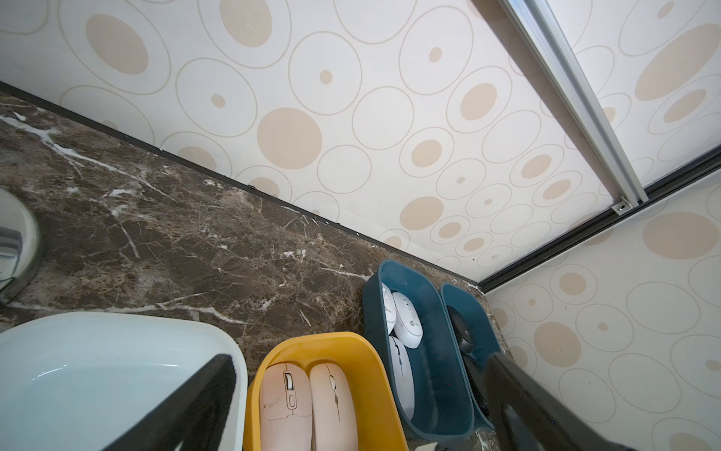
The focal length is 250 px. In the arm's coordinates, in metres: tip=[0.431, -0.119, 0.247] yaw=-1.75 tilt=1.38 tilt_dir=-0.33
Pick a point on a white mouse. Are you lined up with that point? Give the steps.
White mouse: pixel (399, 356)
Spot straight below the gripper: below the image
Gap right in the image ≈ 0.235 m
Gap up in the image ≈ 0.134 m
Image right, in the arm's axes = (cos(yaw), sin(yaw)) = (cos(-1.75), sin(-1.75)) = (-0.178, -0.984)
Image up, in the arm's axes = (-sin(yaw), cos(yaw)) = (0.984, -0.178)
Move = gap right · image right + gap up · image up = 0.235 · (-0.178, -0.984) + 0.134 · (0.984, -0.178) = (0.090, -0.255) m
Target = tip + move = (0.431, -0.119) + (0.090, -0.255) = (0.521, -0.374) m
Distance to move = √(0.090² + (-0.255)²) = 0.270 m
Lined up (within 0.02 m)? 0.270 ≥ 0.02, so no
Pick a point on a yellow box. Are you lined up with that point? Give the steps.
Yellow box: pixel (346, 350)
Spot straight below the gripper: below the image
Gap right in the image ≈ 0.127 m
Gap up in the image ≈ 0.110 m
Image right, in the arm's axes = (cos(yaw), sin(yaw)) = (cos(-1.75), sin(-1.75)) = (-0.178, -0.984)
Image up, in the arm's axes = (-sin(yaw), cos(yaw)) = (0.984, -0.178)
Move = gap right · image right + gap up · image up = 0.127 · (-0.178, -0.984) + 0.110 · (0.984, -0.178) = (0.086, -0.145) m
Target = tip + move = (0.431, -0.119) + (0.086, -0.145) = (0.517, -0.264) m
Distance to move = √(0.086² + (-0.145)²) = 0.169 m
Lined up (within 0.02 m)? 0.169 ≥ 0.02, so no
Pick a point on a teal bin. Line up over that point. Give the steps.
Teal bin: pixel (441, 421)
Spot straight below the gripper: below the image
Gap right in the image ≈ 0.324 m
Gap up in the image ≈ 0.069 m
Image right, in the arm's axes = (cos(yaw), sin(yaw)) = (cos(-1.75), sin(-1.75)) = (-0.178, -0.984)
Image up, in the arm's axes = (-sin(yaw), cos(yaw)) = (0.984, -0.178)
Move = gap right · image right + gap up · image up = 0.324 · (-0.178, -0.984) + 0.069 · (0.984, -0.178) = (0.010, -0.331) m
Target = tip + move = (0.431, -0.119) + (0.010, -0.331) = (0.441, -0.450) m
Distance to move = √(0.010² + (-0.331)²) = 0.331 m
Lined up before moving (within 0.02 m)? 0.331 ≥ 0.02, so no
